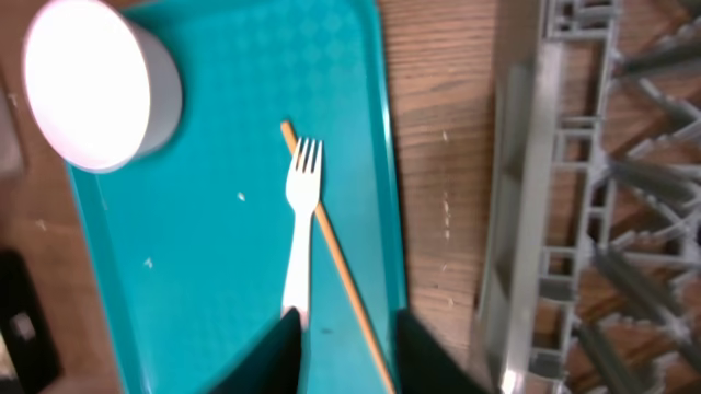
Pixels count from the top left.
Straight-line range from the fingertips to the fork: 18.5 centimetres.
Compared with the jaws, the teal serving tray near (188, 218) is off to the left.
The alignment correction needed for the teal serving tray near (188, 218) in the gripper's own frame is 14.1 centimetres left and 7.7 centimetres down.
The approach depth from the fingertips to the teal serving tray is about 20.3 centimetres.
